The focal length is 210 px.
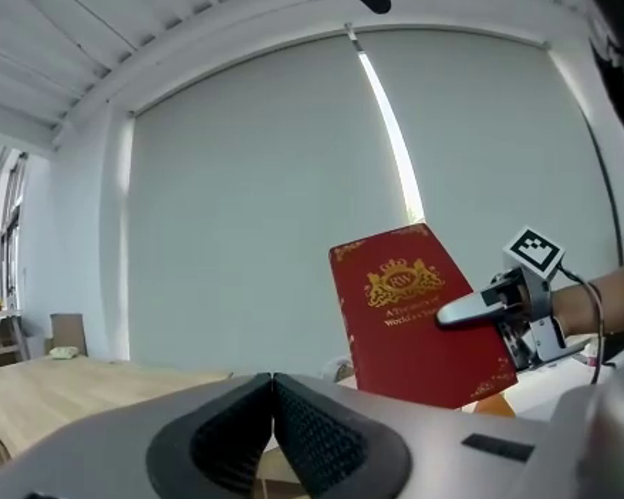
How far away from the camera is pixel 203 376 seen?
70.0 cm

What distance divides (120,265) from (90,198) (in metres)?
0.549

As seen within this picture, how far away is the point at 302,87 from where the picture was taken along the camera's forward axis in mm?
1103

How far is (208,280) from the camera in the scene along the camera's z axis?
3.458 ft

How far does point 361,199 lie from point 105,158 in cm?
168.3

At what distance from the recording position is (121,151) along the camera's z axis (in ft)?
3.742

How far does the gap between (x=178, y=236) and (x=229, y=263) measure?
0.380 m

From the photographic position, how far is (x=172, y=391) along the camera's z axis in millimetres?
566

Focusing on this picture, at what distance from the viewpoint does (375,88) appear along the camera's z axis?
1058 mm

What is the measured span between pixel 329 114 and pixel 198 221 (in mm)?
923

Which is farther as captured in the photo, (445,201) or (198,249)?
(198,249)

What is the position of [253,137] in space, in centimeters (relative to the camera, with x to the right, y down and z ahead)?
(-30.4, -63.4, 110.3)

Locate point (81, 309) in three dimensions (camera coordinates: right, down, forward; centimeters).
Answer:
(-156.7, 39.8, 93.2)

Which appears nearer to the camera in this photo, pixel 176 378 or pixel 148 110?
pixel 176 378

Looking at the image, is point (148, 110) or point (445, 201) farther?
point (148, 110)

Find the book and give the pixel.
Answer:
(415, 314)

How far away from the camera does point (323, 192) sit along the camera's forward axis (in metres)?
1.042

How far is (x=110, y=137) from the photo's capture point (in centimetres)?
105.5
